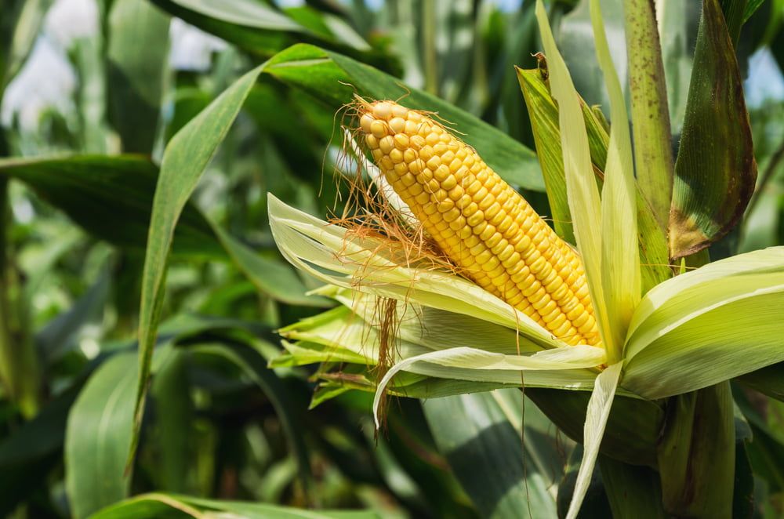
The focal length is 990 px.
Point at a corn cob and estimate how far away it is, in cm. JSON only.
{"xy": [480, 221], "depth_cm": 49.1}
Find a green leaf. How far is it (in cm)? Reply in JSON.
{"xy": [169, 211], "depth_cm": 54.1}
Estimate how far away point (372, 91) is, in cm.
56.7
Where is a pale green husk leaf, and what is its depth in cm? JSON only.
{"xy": [422, 340], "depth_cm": 53.6}
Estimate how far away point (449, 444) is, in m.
0.663
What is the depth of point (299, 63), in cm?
59.9
